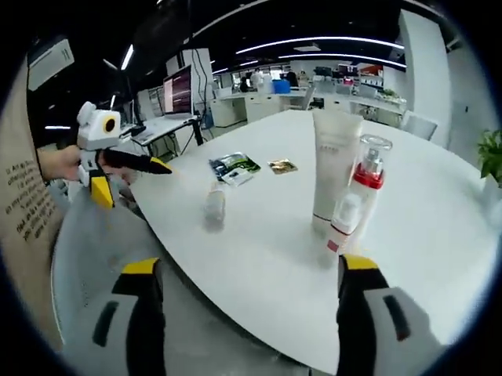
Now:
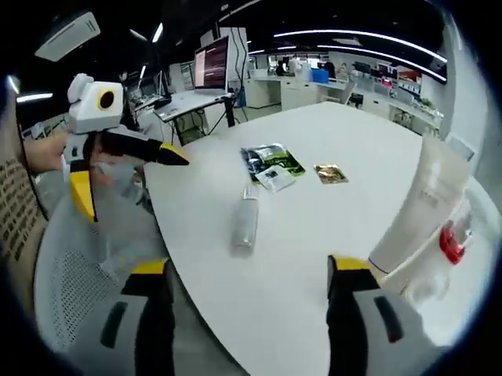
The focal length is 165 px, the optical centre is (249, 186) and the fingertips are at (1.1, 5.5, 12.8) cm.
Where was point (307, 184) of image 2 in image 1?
[262, 177]
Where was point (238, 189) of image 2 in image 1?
[208, 189]
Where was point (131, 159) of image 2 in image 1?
[127, 170]
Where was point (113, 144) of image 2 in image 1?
[114, 159]
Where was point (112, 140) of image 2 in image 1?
[113, 156]
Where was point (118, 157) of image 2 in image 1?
[117, 168]
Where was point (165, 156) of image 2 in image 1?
[154, 167]
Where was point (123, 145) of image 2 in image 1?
[122, 159]
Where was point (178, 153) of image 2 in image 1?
[164, 165]
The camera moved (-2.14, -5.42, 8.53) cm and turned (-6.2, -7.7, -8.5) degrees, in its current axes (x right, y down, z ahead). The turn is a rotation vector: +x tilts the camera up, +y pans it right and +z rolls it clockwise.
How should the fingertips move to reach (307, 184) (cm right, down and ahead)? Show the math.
In image 1: (262, 177)
Lens distortion: small
Corrected for the turn = (262, 177) rotated by (6.2, 7.7, 8.5) degrees = (287, 162)
Disparity in y = 162 - 184 = -22 px
Pixels from centre = 162 - 186 = -24 px
Depth = (focal length × move down - pixels from centre × move ahead) / disparity = (165 × (-5.42) - (-24) × 8.53) / (-22) = (-894.3 - (-204.72)) / (-22) = -689.58 / (-22) = 31.3 cm
Right of the camera ≈ 11.3 cm
Down from the camera ≈ -0.5 cm
Offset = (right, down, depth) - fingertips = (11.3, -0.5, 31.3) - (1.1, 5.5, 12.8) = (10.2, -6.0, 18.5) cm
Between the fingers? no
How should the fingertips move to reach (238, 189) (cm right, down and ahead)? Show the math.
In image 1: (208, 189)
Lens distortion: small
Corrected for the turn = (208, 189) rotated by (6.2, 7.7, 8.5) degrees = (232, 167)
Disparity in y = 167 - 189 = -22 px
Pixels from centre = 167 - 186 = -19 px
Depth = (focal length × move down - pixels from centre × move ahead) / disparity = (165 × (-5.42) - (-19) × 8.53) / (-22) = (-894.3 - (-162.07)) / (-22) = -732.23 / (-22) = 33.3 cm
Right of the camera ≈ -2.4 cm
Down from the camera ≈ 0.5 cm
Offset = (right, down, depth) - fingertips = (-2.4, 0.5, 33.3) - (1.1, 5.5, 12.8) = (-3.5, -5.0, 20.5) cm
Between the fingers? no
